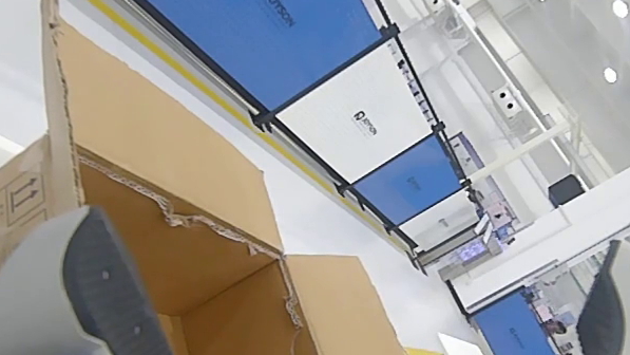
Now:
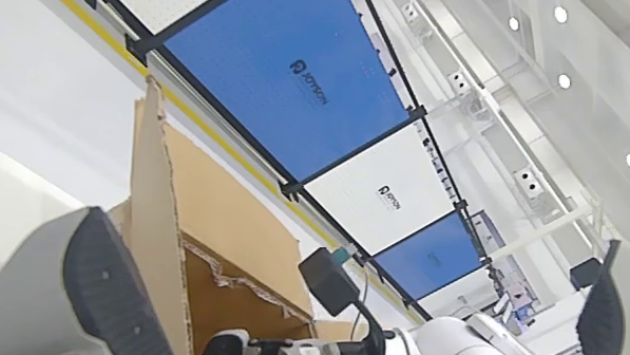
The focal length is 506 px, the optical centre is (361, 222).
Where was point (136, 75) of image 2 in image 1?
[85, 4]
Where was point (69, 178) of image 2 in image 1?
[21, 120]
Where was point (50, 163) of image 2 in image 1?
out of view
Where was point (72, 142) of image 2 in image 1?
[20, 81]
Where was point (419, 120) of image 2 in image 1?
[392, 40]
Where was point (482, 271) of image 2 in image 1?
[462, 193]
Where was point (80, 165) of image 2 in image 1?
[32, 106]
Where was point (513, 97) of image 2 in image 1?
[489, 13]
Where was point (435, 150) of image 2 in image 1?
[410, 72]
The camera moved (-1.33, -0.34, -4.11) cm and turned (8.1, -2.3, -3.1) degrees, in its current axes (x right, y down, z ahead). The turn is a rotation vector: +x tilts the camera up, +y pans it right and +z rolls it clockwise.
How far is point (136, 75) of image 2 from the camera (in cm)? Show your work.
In image 1: (85, 4)
Lens distortion: too large to triangulate
Depth by eye ≈ 236.8 cm
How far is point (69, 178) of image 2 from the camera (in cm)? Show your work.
In image 1: (21, 120)
Lens distortion: too large to triangulate
Depth by eye ≈ 158.2 cm
